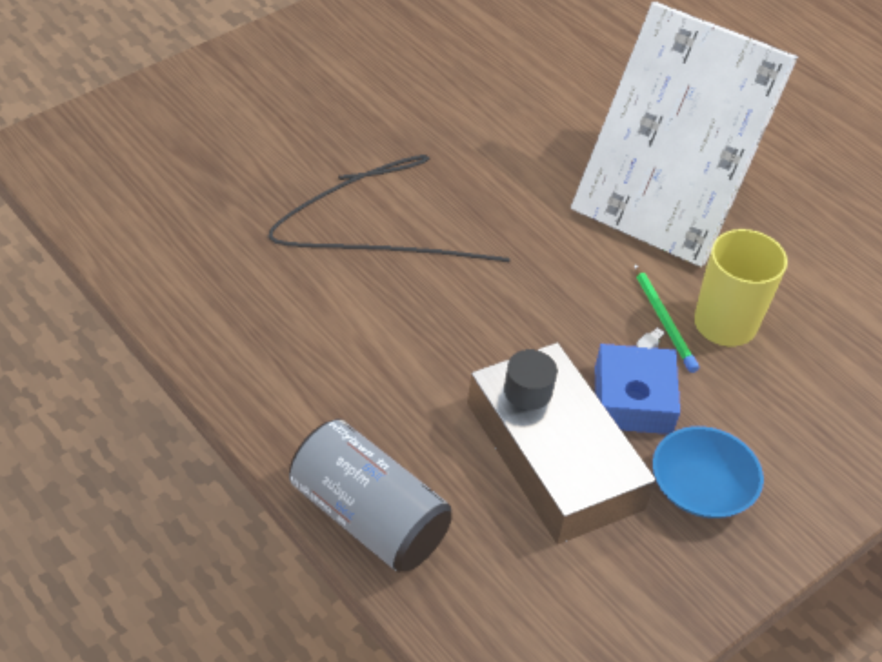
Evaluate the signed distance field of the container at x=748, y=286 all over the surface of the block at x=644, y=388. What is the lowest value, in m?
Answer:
0.055 m
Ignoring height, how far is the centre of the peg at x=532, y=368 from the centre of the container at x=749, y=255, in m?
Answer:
0.227 m
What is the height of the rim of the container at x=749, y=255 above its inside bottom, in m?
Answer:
0.083 m
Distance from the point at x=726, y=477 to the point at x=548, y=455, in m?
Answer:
0.159 m
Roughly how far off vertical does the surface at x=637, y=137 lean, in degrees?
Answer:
31°
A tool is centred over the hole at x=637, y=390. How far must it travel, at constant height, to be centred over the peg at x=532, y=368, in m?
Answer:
0.095 m
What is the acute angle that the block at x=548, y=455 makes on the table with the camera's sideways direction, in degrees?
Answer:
63°
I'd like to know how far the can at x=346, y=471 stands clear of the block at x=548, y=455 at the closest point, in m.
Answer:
0.076 m
